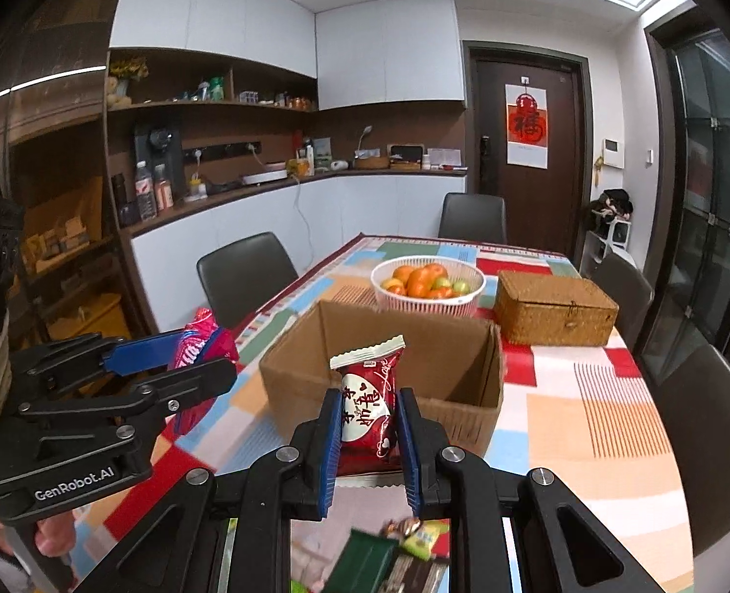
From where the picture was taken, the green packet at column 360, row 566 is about 7.8 inches away.
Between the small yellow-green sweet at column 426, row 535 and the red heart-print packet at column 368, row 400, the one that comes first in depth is the red heart-print packet.
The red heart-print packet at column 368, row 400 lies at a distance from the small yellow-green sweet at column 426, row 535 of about 9.1 inches.
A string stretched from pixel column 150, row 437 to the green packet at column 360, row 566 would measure 10.0 inches.
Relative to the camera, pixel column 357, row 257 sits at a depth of 40.0 inches.
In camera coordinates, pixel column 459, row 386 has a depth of 14.8 inches.
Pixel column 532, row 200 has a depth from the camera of 81.0 inches.
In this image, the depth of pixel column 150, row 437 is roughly 2.8 inches.
